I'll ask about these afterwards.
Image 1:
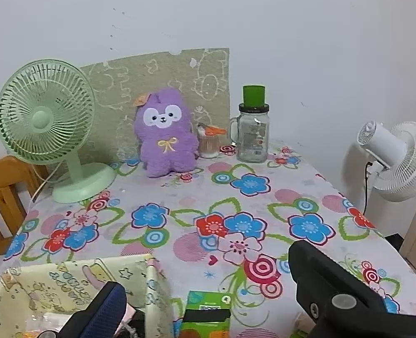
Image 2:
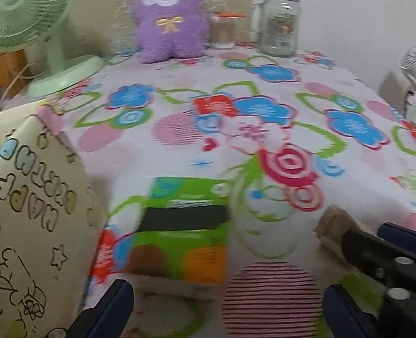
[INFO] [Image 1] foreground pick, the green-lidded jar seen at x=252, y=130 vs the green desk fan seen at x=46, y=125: The green desk fan
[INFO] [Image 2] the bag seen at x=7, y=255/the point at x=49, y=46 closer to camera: The bag seen at x=7, y=255
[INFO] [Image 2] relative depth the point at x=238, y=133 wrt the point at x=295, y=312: 131 millimeters
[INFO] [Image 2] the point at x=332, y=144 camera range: 239 millimeters
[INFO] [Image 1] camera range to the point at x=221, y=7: 591 millimeters
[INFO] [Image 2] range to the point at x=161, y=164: 220 millimeters
